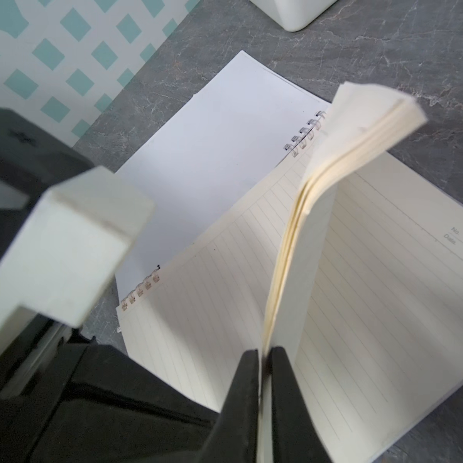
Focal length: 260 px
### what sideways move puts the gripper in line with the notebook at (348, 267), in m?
I'd say 0.06 m to the right.

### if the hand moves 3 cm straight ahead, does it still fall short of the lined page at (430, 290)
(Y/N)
Y.

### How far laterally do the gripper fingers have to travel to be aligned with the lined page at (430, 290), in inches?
About 4 in to the right.

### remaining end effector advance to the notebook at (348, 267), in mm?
Approx. 84 mm.

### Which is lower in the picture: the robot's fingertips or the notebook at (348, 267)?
In the picture, the robot's fingertips appear lower than the notebook at (348, 267).

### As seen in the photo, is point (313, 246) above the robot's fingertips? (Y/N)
Y.

